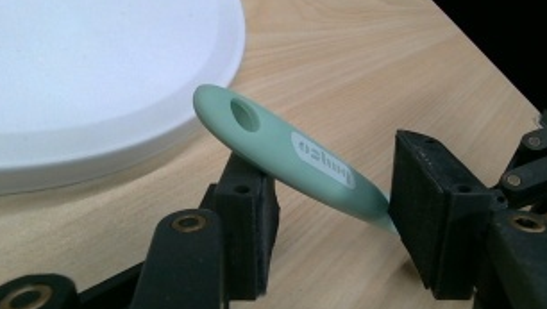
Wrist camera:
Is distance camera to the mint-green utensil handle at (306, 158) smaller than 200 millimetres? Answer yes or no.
Yes.
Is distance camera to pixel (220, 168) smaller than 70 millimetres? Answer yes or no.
No.
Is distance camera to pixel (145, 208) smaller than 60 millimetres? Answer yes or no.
No.
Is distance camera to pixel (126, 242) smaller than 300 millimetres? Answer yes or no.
Yes.
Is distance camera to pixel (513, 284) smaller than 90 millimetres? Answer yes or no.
Yes.
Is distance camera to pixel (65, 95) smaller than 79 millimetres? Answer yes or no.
No.
